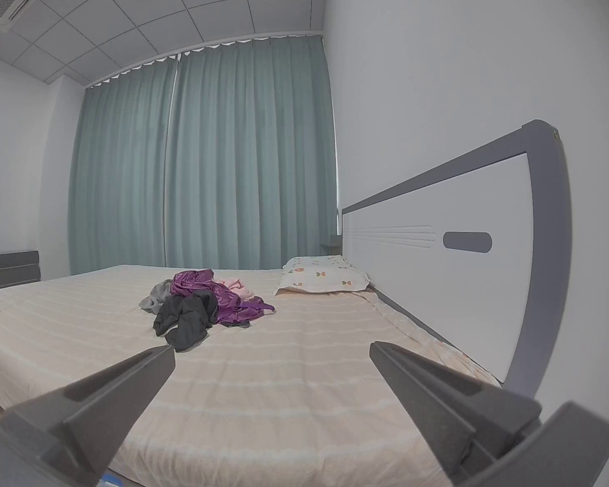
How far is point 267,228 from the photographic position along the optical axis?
193.0 centimetres

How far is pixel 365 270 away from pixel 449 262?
0.628 m

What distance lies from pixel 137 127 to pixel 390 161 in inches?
101.51

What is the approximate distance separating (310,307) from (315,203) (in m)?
1.301

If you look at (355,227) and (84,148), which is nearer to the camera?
(355,227)

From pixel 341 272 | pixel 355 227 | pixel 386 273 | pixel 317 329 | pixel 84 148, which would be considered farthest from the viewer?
pixel 84 148

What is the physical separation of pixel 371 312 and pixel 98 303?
3.592 ft

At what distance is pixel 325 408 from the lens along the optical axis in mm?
306

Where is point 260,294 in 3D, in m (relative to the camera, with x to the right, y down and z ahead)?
(-0.198, 0.237, 0.963)

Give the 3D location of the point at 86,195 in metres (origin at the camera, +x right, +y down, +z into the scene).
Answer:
(-2.636, -0.608, 1.759)

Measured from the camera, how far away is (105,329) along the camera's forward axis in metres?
0.449

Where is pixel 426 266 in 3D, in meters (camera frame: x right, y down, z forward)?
(0.348, 0.065, 0.580)

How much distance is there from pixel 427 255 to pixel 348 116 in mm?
1229

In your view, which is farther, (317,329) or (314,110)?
(314,110)

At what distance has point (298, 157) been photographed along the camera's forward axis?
191.5 centimetres

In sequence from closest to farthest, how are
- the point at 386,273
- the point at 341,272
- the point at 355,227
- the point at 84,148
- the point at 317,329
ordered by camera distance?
the point at 317,329 → the point at 386,273 → the point at 341,272 → the point at 355,227 → the point at 84,148

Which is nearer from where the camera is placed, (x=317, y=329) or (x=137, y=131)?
(x=317, y=329)

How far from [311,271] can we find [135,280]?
1060 millimetres

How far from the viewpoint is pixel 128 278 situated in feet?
3.532

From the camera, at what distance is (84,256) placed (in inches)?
71.18

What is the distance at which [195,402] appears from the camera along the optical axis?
28.6cm

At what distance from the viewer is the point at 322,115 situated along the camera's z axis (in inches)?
73.86

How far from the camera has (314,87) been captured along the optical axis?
1.862m
